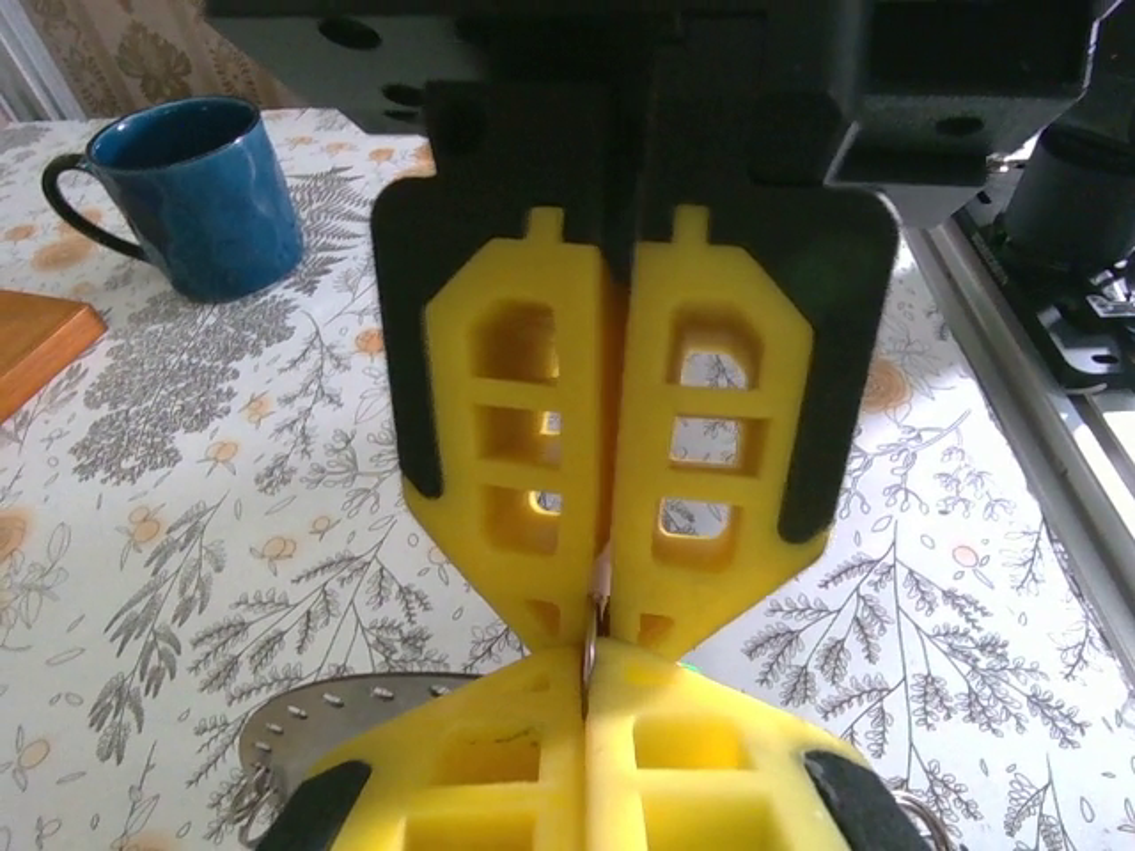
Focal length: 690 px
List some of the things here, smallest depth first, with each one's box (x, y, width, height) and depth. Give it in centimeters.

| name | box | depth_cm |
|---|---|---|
| blue mug | [41, 96, 262, 205] | 34.5 |
| wooden cutting board | [0, 291, 106, 131] | 36.0 |

